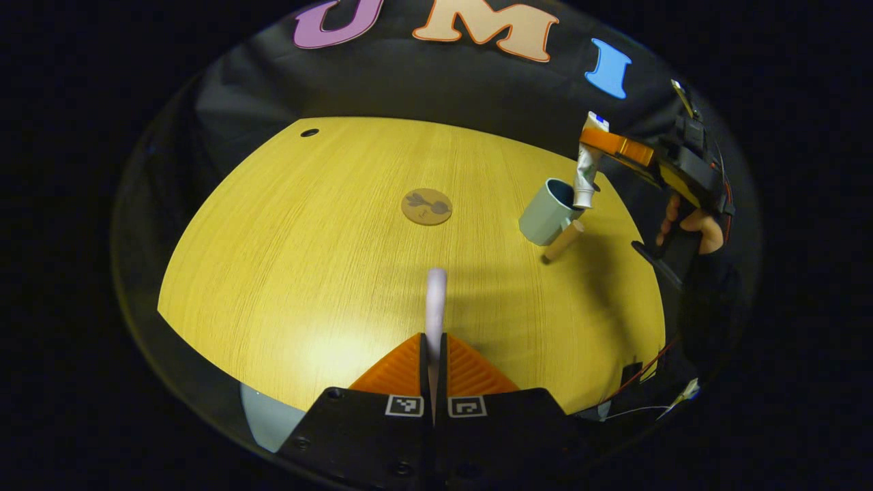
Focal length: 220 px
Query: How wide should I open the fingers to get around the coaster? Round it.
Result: 9 cm
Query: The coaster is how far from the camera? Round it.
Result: 36 cm
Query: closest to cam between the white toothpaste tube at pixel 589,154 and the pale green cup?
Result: the white toothpaste tube
